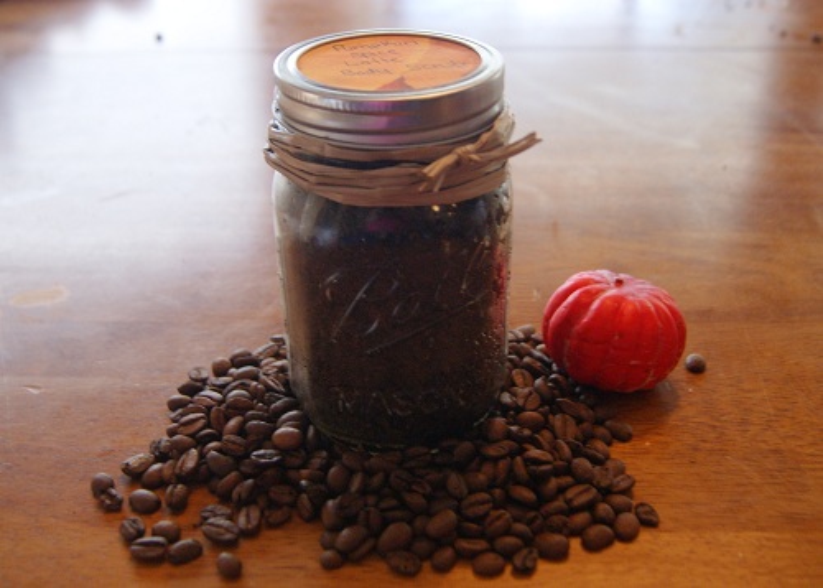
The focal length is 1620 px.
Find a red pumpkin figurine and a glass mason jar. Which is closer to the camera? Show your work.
Red pumpkin figurine: at (613, 331), depth: about 58.1 cm
Glass mason jar: at (389, 238), depth: about 52.8 cm
Compare the depths: 52.8 < 58.1
Closer: glass mason jar
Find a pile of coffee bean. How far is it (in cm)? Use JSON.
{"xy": [384, 490], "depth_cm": 54.1}
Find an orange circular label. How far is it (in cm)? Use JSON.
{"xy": [389, 63], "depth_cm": 54.1}
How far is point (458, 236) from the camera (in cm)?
53.5
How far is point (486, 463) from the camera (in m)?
0.550
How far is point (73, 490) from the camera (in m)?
0.554
